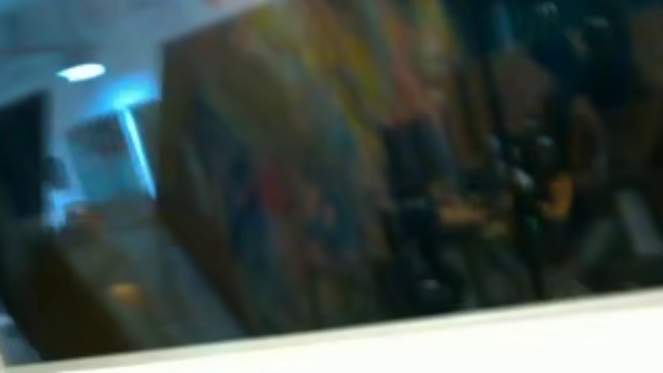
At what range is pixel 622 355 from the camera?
74.0 centimetres

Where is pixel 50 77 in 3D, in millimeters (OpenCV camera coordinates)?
(-448, -174, 1044)

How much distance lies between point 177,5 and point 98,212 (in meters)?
0.356

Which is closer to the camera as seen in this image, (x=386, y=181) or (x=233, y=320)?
(x=386, y=181)

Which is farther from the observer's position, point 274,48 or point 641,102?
point 274,48

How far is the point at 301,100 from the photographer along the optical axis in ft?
3.005

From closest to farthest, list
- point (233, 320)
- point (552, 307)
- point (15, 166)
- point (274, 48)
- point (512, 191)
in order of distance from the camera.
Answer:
point (552, 307), point (512, 191), point (274, 48), point (233, 320), point (15, 166)

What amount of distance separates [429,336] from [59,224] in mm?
654

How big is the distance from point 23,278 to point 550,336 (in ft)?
2.898

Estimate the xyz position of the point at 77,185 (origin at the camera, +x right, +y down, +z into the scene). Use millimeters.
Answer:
(-415, -2, 1066)

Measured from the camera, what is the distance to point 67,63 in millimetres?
1031

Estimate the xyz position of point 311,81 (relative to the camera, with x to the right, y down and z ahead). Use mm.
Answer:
(-28, -139, 907)

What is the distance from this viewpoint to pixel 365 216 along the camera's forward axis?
0.910m

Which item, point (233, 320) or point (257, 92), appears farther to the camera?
point (233, 320)

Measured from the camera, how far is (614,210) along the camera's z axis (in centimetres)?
81.3

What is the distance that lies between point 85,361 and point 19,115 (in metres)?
0.433

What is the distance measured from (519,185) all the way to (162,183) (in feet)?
1.683

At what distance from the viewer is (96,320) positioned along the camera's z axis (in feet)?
3.633

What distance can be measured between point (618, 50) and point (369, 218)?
0.355 meters

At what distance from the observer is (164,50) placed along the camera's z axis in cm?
96.8

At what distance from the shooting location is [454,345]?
2.637 ft

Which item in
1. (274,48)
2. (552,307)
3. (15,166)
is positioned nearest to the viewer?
(552,307)

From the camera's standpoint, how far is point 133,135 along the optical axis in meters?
1.013
